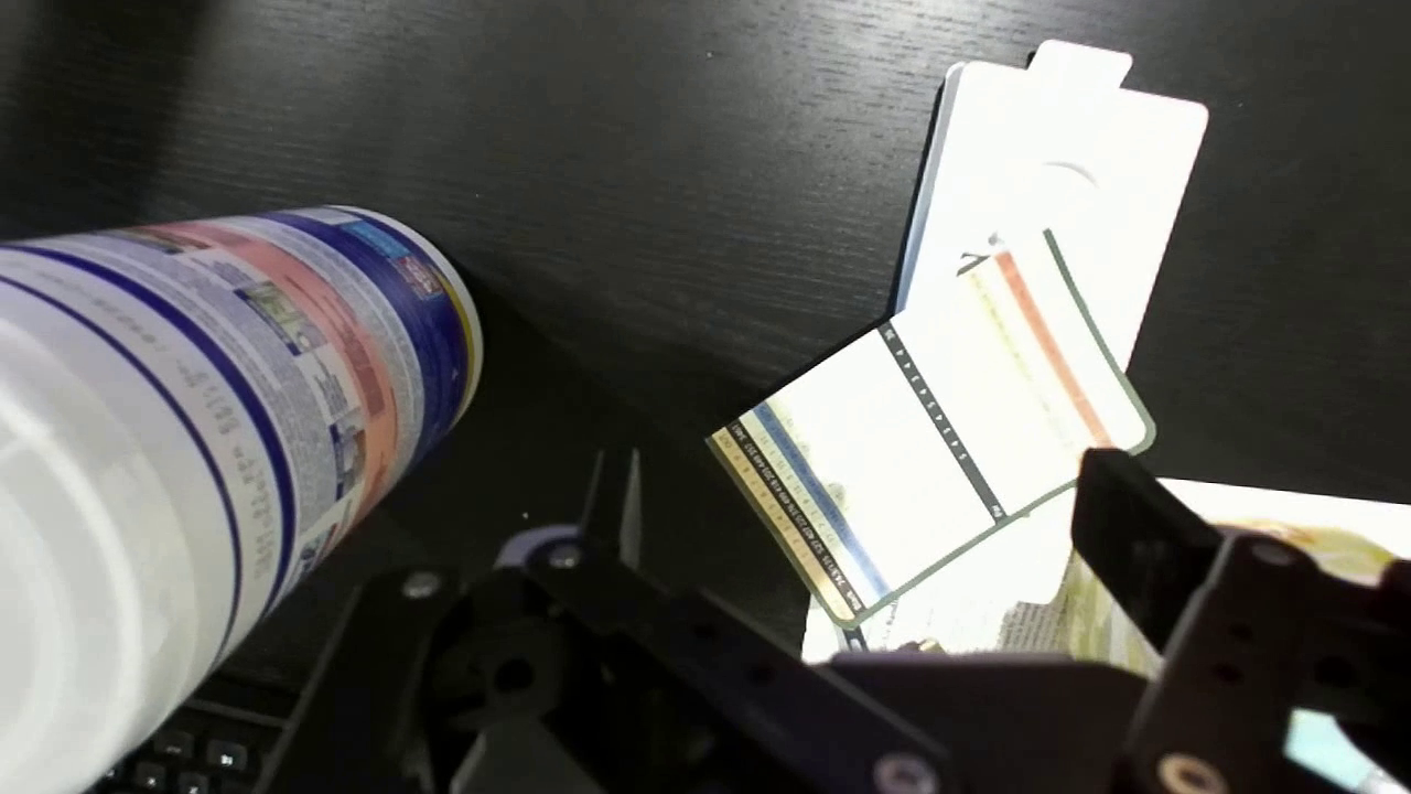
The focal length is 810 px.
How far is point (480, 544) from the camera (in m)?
0.364
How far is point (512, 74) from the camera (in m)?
0.309
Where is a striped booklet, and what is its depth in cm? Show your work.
Location: (928, 433)
Edge pixels: (770, 528), (1096, 329)
Size in the image = sqrt((1096 - 770)**2 + (528 - 329)**2) = 382 px
True size ~ 15.0 cm
Depth = focal length * true size / size in the image = 810 * 15.0 / 382 = 31.8 cm
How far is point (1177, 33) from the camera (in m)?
0.302
